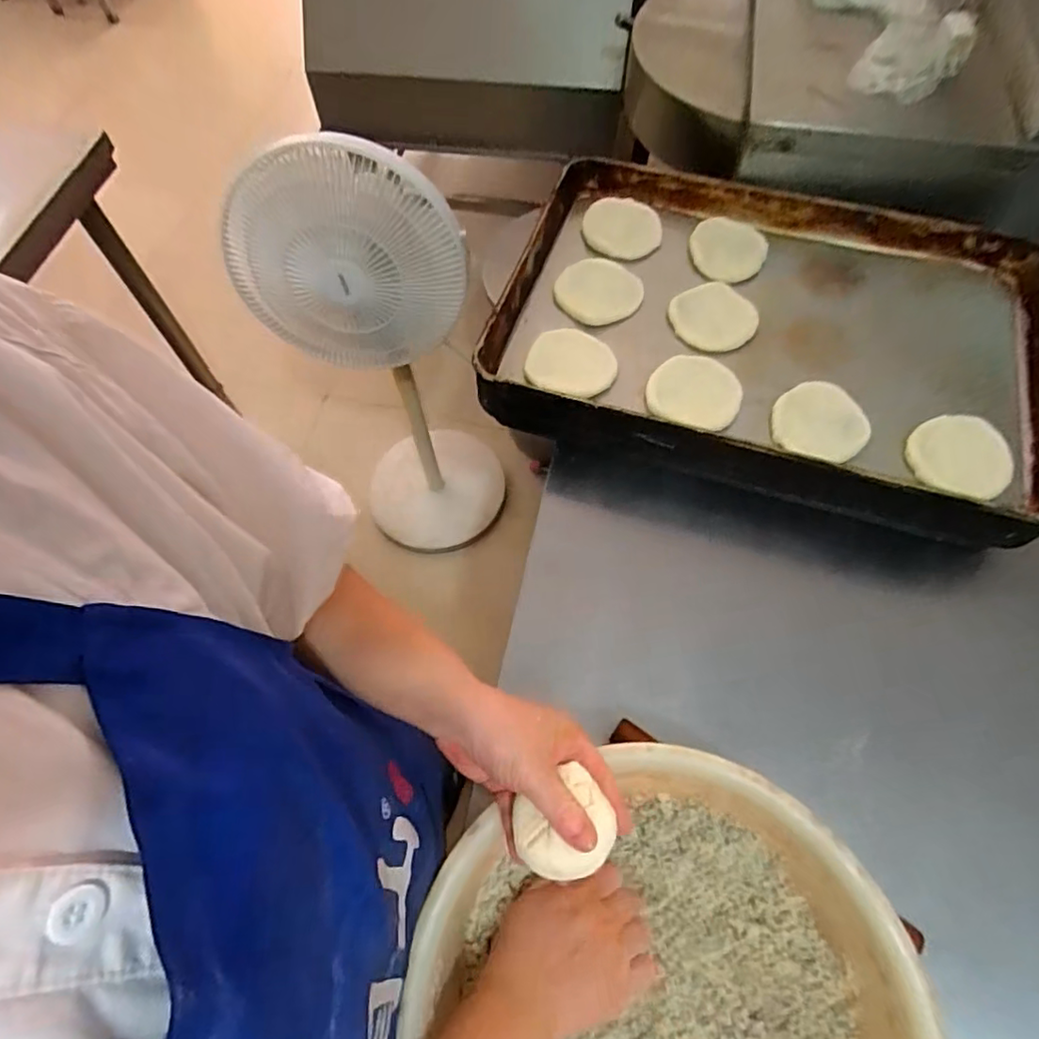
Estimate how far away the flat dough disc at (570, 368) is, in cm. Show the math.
Endpoints: (524, 364), (618, 364)
Real size: about 10.8 cm
Apparent size = 618 - 524 = 94 px
Focal length: about 600 px
Depth = focal length * real size / apparent size = 600 * 10.8 / 94 = 68.9 cm
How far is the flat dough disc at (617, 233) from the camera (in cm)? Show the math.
Endpoints: (581, 229), (662, 229)
Real size: about 10.9 cm
Apparent size = 662 - 581 = 81 px
Depth = focal length * real size / apparent size = 600 * 10.9 / 81 = 80.7 cm
